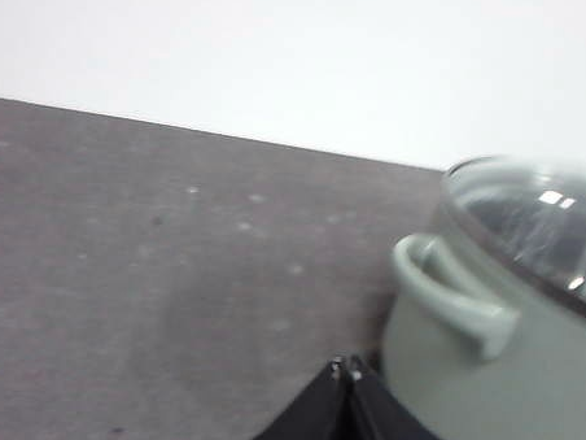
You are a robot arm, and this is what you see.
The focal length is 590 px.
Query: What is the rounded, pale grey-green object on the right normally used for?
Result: It is normally used for cooking food.
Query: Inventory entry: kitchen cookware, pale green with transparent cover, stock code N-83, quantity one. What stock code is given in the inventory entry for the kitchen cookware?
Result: The stock code given is N-83.
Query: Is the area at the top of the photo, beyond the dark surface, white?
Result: Yes, it is white.
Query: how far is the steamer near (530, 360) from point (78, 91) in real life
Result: 661 millimetres
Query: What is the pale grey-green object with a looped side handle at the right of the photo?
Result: A cooking pot.
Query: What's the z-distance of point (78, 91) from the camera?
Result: 753 millimetres
